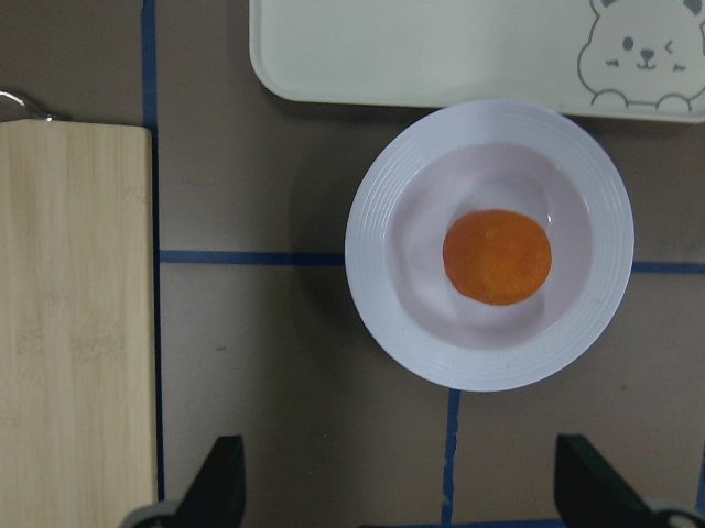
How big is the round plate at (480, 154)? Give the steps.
True span: about 21.8 cm
Edges: (385, 349), (594, 141)
Span in pixels = sqrt((594 - 385)^2 + (349 - 141)^2) = 295 px
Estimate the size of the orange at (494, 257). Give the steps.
True span: about 7.3 cm
Edges: (443, 257), (551, 257)
Span in pixels = 551 - 443 = 108 px
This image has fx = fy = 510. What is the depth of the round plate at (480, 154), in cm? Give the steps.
Depth = focal length * true span / span in pixels = 510 * 21.8 / 295 = 37.7 cm
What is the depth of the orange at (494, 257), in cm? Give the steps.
Depth = focal length * true span / span in pixels = 510 * 7.3 / 108 = 34.5 cm
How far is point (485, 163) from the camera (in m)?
0.387
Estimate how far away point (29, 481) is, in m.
0.385
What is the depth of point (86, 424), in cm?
38.4
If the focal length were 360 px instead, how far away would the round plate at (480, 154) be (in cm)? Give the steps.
Depth = focal length * true span / span in pixels = 360 * 21.8 / 295 = 26.6 cm
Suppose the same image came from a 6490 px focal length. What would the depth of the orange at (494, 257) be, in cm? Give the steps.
Depth = focal length * true span / span in pixels = 6490 * 7.3 / 108 = 438.7 cm
